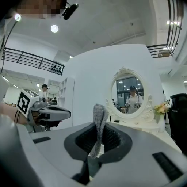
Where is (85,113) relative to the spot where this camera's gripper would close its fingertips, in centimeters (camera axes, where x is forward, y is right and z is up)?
(104.8, -19.0, -37.4)

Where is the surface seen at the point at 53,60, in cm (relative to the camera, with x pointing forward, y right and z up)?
(326.6, -296.2, 237.2)

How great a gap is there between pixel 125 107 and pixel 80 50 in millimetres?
5814

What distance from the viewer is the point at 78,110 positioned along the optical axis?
137.2 centimetres

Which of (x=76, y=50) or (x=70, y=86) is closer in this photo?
(x=70, y=86)

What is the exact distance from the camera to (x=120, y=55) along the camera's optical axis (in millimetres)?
790

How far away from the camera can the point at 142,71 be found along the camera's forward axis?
1.722 ft

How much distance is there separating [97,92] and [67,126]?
1.385 m

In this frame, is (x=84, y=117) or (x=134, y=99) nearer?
(x=134, y=99)

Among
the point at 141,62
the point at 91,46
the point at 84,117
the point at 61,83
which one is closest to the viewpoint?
the point at 141,62

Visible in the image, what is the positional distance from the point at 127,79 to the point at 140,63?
30.2cm

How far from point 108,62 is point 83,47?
193.01 inches

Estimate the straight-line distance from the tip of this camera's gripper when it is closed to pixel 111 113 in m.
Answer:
0.717

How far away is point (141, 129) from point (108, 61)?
116.5 cm

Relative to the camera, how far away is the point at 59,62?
12.722ft

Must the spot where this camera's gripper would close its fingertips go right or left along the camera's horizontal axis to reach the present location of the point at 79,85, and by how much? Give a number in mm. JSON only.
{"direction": "left", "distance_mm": 393}

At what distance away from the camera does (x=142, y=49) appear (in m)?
0.532

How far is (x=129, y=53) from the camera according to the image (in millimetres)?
682

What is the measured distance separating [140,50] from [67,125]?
2.383 m

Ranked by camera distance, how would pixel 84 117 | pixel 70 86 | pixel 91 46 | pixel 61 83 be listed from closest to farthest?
pixel 84 117, pixel 70 86, pixel 61 83, pixel 91 46

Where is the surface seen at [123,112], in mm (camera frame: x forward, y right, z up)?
(645, 399, -255)

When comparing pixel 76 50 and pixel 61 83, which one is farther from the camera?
pixel 76 50

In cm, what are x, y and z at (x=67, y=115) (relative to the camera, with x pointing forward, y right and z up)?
(18.2, -9.1, -7.6)

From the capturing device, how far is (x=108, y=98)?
0.816 metres

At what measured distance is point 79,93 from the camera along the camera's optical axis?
4.656 ft

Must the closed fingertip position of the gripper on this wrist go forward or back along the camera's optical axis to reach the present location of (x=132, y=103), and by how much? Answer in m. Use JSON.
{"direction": "forward", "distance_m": 0.492}

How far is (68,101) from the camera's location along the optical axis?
1.586 m
